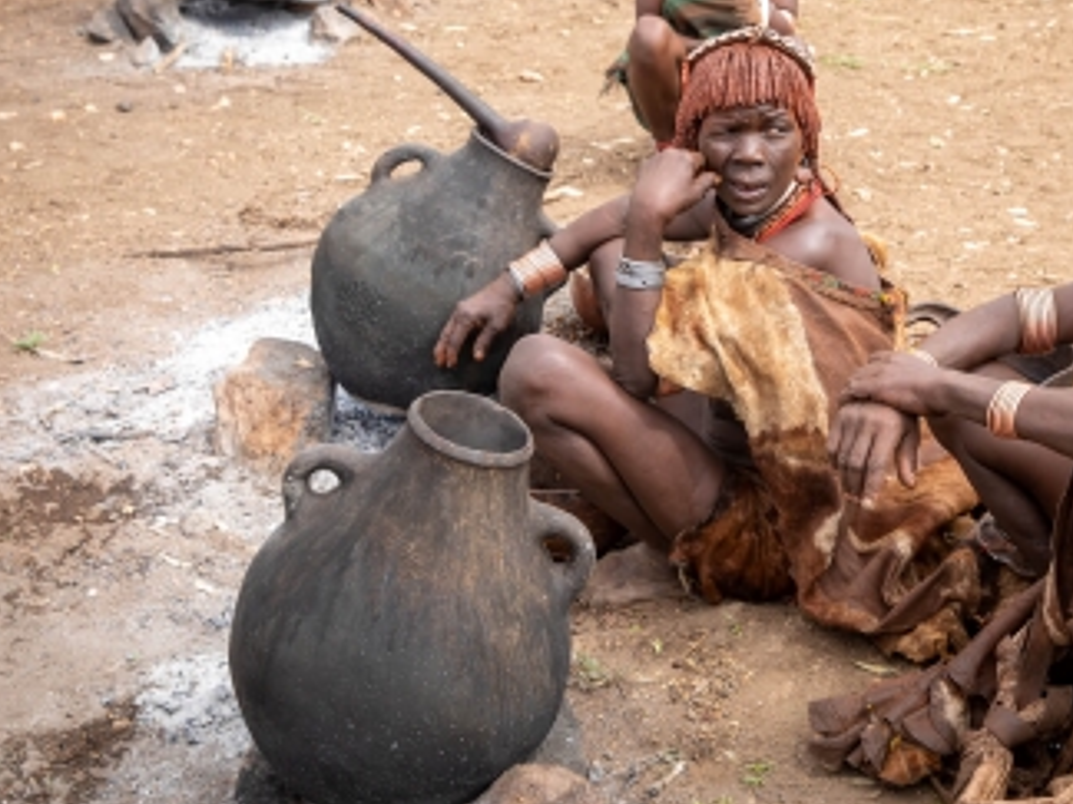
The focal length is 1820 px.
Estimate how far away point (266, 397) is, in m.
4.293
